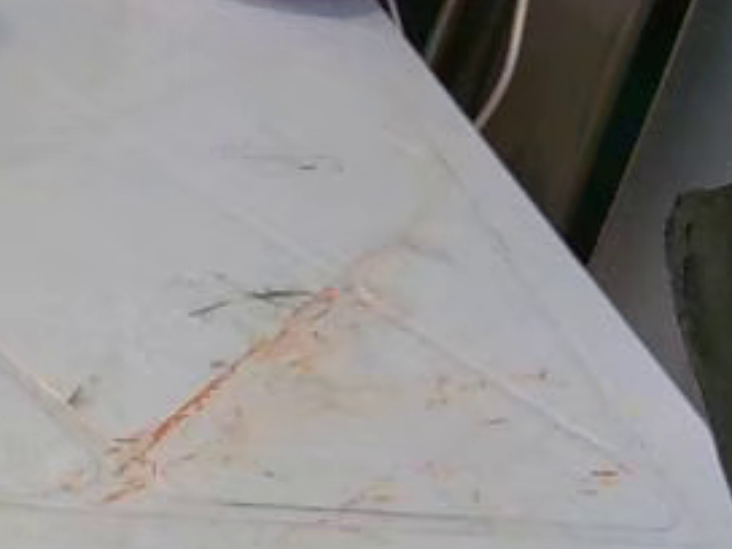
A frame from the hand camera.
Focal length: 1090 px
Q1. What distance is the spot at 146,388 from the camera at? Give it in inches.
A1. 10

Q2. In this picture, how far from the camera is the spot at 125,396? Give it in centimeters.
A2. 26

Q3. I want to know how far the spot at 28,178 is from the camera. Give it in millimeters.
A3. 325

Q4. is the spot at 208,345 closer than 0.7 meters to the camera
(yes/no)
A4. Yes.

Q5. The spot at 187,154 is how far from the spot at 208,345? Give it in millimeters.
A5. 109

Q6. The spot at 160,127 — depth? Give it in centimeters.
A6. 38

